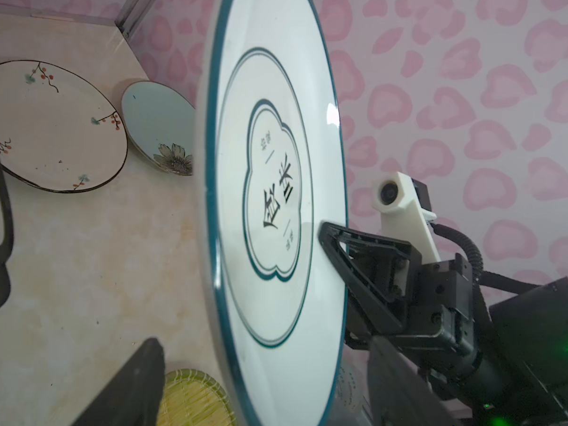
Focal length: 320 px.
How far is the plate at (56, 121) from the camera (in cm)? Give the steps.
Real size: about 19.6 cm
Edges: (41, 61), (73, 192)
Apparent size = sqrt((73 - 41)^2 + (192 - 61)^2) = 135 px
Depth = focal length * real size / apparent size = 320 * 19.6 / 135 = 46.5 cm
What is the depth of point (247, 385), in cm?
9.2
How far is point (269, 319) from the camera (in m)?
0.135
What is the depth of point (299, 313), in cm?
16.6
